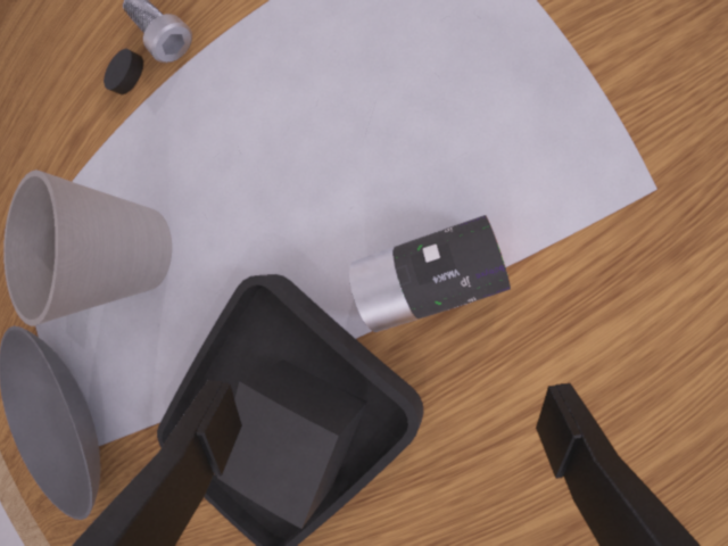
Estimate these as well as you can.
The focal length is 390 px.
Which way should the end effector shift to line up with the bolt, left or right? Left
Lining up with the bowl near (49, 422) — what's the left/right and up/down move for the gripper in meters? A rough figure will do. Left by 0.35 meters and down by 0.17 meters
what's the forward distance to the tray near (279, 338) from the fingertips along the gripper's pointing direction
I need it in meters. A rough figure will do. 0.09 meters
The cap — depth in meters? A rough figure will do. 0.21 meters
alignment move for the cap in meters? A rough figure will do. Left by 0.20 meters and up by 0.13 meters
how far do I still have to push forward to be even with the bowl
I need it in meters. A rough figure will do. 0.11 meters
